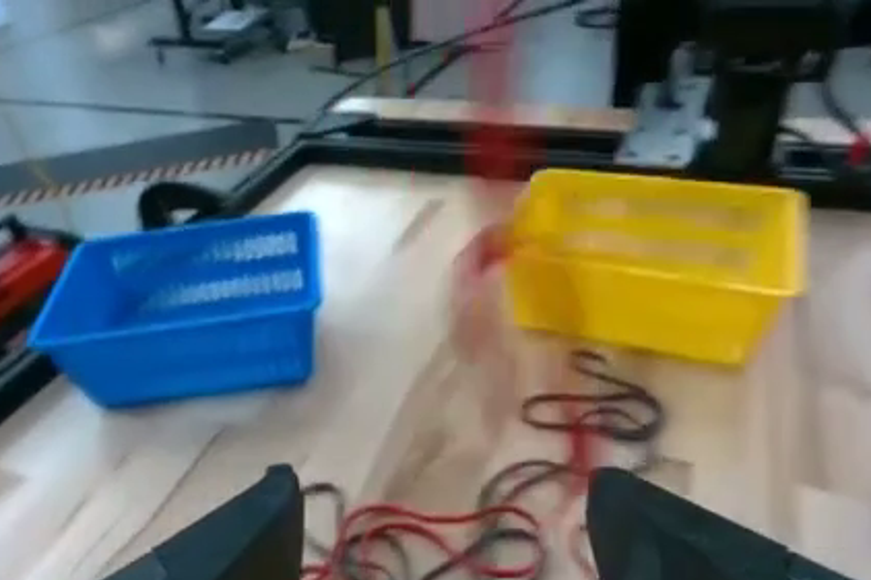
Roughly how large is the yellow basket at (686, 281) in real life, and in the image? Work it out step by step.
True span ≈ 14.0 cm
Opposite edges: (512, 253), (803, 280)
Apparent span = √((803 - 512)² + (280 - 253)²) = 292 px
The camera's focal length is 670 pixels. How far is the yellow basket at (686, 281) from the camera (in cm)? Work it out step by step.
Distance = focal length · true span / apparent span = 670 · 14.0 / 292 = 32.1 cm
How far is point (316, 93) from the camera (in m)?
3.433
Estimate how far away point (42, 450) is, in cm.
35.8
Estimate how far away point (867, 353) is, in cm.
35.3
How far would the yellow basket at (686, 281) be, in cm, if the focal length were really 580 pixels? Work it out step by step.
Distance = focal length · true span / apparent span = 580 · 14.0 / 292 = 27.8 cm
